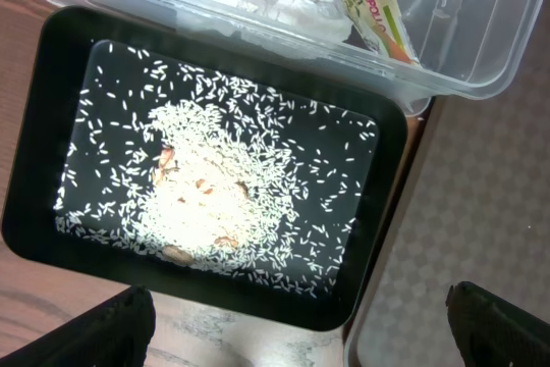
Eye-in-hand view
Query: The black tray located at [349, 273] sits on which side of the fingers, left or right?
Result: right
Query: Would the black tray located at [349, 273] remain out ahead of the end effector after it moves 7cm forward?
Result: Yes
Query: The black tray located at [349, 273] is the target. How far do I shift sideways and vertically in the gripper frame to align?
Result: Right by 4.5cm, then down by 12.2cm
